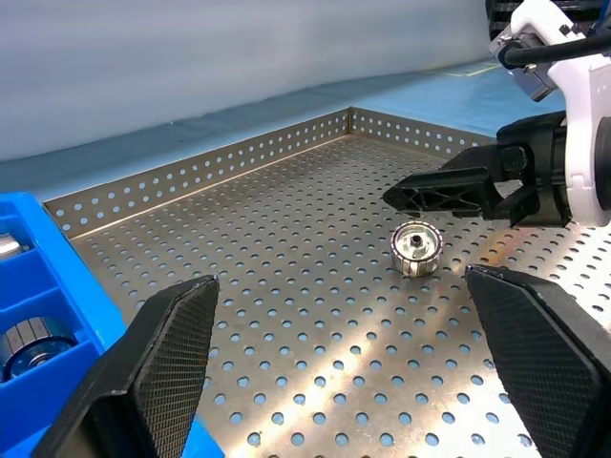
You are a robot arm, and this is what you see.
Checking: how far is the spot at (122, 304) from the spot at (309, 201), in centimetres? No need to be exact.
20 centimetres

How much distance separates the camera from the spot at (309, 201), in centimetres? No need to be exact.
38 centimetres

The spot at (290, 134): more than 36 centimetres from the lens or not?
yep

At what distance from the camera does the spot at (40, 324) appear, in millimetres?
194 millimetres

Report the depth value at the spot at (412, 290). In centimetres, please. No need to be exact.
27 centimetres

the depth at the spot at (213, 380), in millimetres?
213 millimetres

